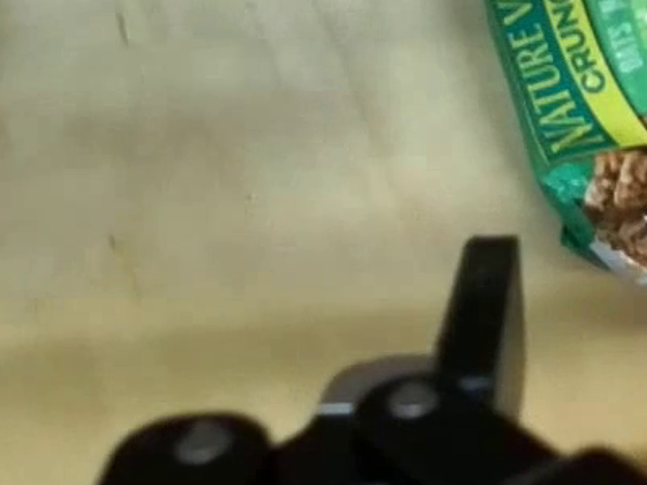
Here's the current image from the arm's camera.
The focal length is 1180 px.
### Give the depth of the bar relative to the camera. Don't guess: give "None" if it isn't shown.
24.7 centimetres.

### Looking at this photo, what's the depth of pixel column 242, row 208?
30.4 centimetres.

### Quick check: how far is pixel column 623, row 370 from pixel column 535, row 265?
3.6 centimetres.

